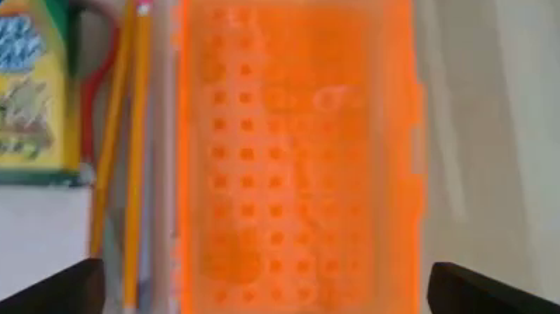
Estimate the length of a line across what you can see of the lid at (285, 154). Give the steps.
Actual size ≈ 14.4 cm
Opposite edges: (178, 154), (414, 154)
Apparent size = 414 − 178 = 236 px
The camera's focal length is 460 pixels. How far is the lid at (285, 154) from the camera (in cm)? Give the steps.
Depth = focal length × actual size ÷ apparent size = 460 × 14.4 ÷ 236 = 28.1 cm
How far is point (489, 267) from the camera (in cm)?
30.6
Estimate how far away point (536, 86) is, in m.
0.320
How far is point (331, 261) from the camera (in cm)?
28.1
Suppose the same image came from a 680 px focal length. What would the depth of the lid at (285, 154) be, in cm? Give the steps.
Depth = focal length × actual size ÷ apparent size = 680 × 14.4 ÷ 236 = 41.5 cm
